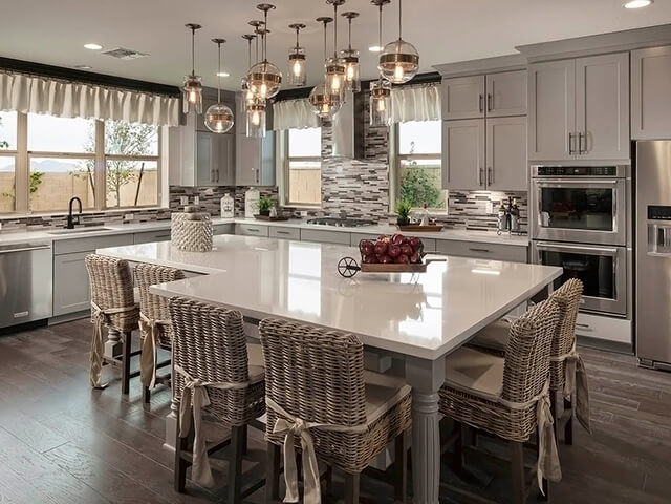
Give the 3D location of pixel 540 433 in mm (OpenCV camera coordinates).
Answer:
(797, 703, 2217)

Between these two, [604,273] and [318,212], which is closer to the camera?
[604,273]

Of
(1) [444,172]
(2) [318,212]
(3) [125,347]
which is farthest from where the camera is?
(2) [318,212]

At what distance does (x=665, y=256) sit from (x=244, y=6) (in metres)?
3.45

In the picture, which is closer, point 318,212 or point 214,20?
point 214,20

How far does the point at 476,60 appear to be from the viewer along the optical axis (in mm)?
5219

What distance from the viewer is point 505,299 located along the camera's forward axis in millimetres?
2469

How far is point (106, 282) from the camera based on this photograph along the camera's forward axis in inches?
140

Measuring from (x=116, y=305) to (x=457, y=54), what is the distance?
3.50m

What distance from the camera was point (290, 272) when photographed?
3131mm

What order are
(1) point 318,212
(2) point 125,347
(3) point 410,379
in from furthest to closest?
(1) point 318,212 > (2) point 125,347 > (3) point 410,379

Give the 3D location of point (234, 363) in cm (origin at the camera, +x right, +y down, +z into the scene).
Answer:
(-39, 43, 221)

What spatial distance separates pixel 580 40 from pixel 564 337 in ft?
9.59

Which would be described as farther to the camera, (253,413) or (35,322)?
(35,322)

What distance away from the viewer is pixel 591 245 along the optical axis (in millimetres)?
4562

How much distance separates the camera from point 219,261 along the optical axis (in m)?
3.51

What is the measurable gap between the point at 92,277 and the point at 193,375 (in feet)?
5.47

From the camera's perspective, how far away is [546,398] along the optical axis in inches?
89.5

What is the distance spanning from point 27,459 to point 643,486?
293 centimetres

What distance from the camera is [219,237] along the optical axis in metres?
4.74

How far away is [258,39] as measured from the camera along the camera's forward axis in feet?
14.8

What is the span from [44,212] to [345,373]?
17.1 feet

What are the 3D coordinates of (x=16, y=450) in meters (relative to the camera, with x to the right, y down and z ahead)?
(-1.63, 1.01, 2.91)
